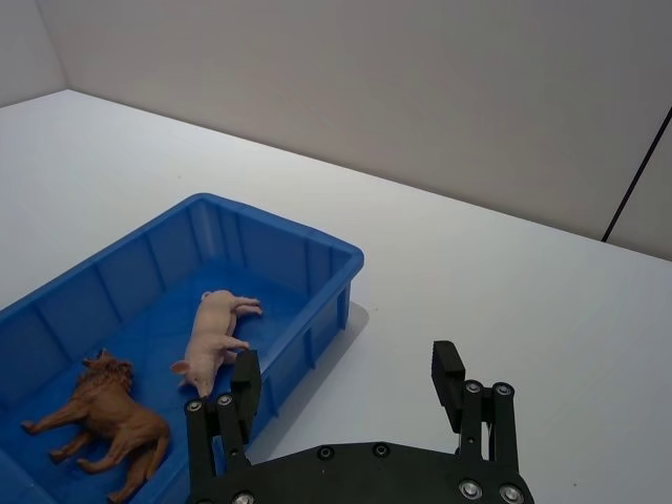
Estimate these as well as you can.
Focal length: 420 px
How far is the white table at (504, 285) from me, looking through this camera?
approx. 15.5 inches
How far off is the blue box at (316, 264) from whoever took this picture?
approx. 13.6 inches
Guess how far the pale pink doll at (215, 336) is from the lens.
approx. 12.1 inches
How far is the spot at (162, 314) from where the picture was taken?
approx. 13.9 inches
Is the distance from the camera to the spot at (407, 253) greater than the distance to the spot at (287, 318)? Yes or no?
yes
